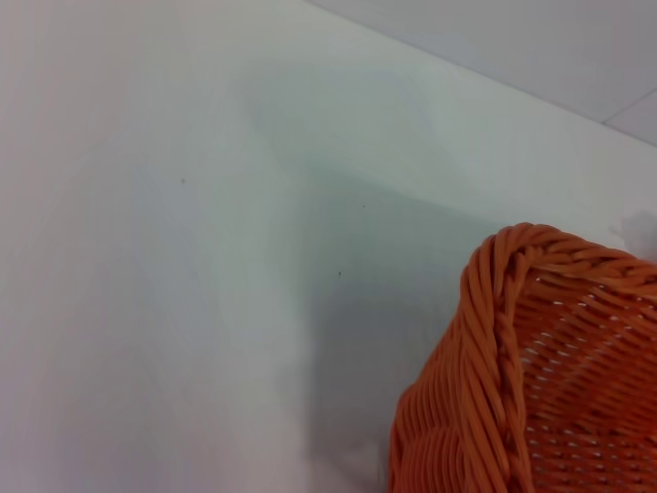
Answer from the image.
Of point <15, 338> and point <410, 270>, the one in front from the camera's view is point <15, 338>.
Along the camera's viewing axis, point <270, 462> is 232 mm out.
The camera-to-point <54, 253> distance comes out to 226 mm.
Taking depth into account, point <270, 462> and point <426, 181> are 176 mm apart.
